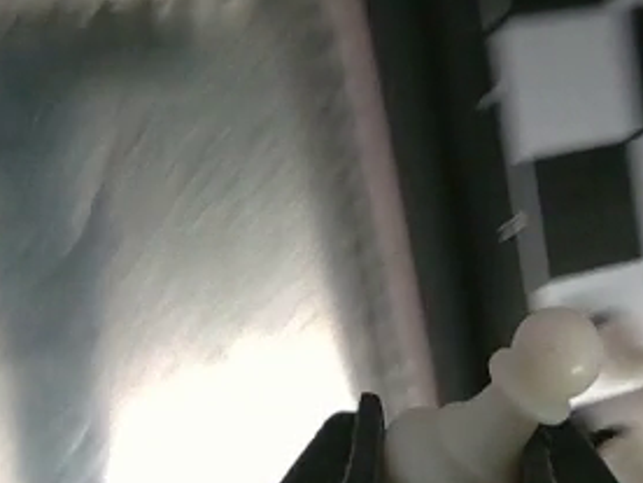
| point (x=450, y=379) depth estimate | 9.1 in. |
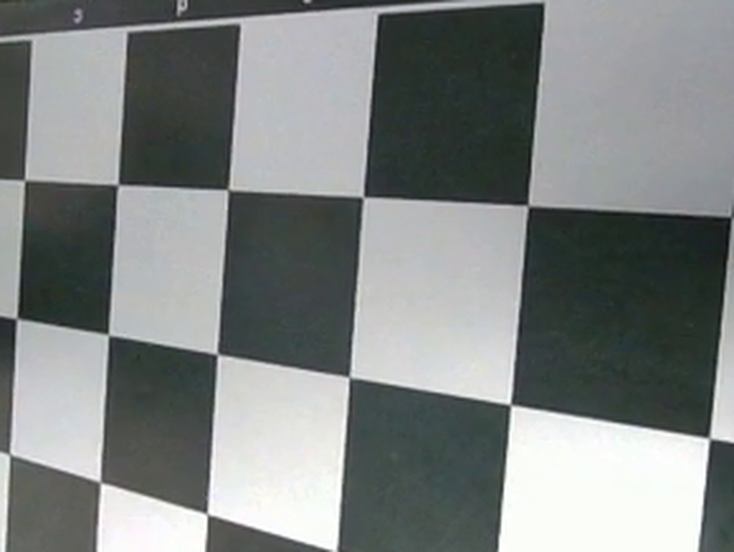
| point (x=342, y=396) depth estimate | 6.9 in. |
